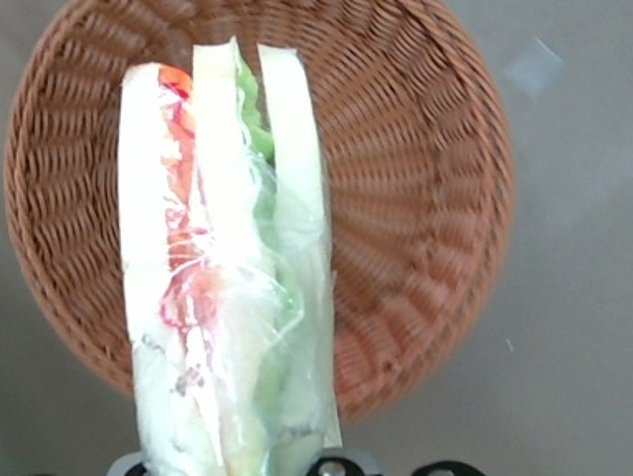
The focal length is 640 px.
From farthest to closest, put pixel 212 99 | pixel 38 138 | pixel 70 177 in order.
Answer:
pixel 70 177
pixel 38 138
pixel 212 99

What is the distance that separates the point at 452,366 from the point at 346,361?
78 mm

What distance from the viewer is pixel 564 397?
0.433 metres

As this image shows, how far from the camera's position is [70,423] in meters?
0.453

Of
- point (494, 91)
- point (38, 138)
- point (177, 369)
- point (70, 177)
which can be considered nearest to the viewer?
point (177, 369)

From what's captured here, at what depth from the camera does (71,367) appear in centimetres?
44.5

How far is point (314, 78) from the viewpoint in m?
0.385

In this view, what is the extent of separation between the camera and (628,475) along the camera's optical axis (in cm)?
44.0

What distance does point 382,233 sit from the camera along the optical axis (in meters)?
0.405

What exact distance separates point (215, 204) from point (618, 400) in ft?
1.254

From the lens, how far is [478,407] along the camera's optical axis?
43.7cm

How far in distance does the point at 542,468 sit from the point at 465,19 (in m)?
0.297

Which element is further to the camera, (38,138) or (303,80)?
(38,138)

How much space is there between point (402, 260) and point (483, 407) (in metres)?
0.115

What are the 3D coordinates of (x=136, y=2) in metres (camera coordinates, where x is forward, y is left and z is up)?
(0.362, 0.106, 0.138)

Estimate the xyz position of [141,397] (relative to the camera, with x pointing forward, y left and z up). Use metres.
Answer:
(0.122, 0.033, -0.030)

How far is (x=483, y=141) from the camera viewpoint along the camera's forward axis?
0.348m

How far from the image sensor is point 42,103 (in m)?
0.365

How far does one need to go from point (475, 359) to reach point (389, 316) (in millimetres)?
72

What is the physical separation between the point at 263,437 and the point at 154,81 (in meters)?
0.091

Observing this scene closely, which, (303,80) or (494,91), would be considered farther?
(494,91)

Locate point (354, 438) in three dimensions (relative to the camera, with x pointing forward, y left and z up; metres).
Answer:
(0.445, -0.025, -0.134)
